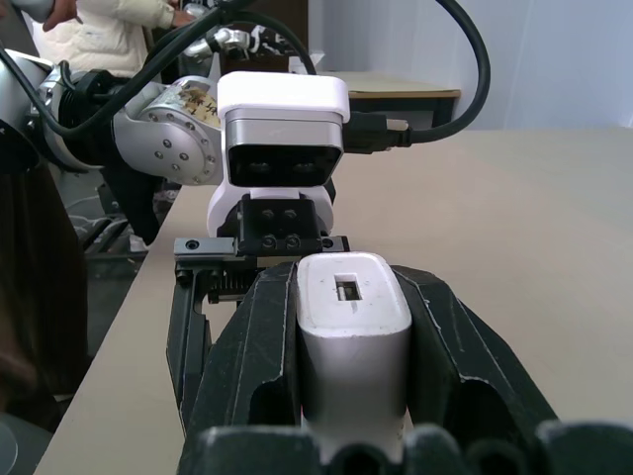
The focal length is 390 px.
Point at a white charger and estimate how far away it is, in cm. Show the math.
Position in the image: (353, 340)
Edge pixels: (302, 355), (407, 355)
Span in the image = 407 − 302 = 105 px
Physical span ≈ 1.9 cm
Distance = focal length × physical span ÷ span in the image = 390 × 1.9 ÷ 105 = 7.1 cm
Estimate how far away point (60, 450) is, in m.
0.155
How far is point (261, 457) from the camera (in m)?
0.049
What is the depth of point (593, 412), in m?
0.172
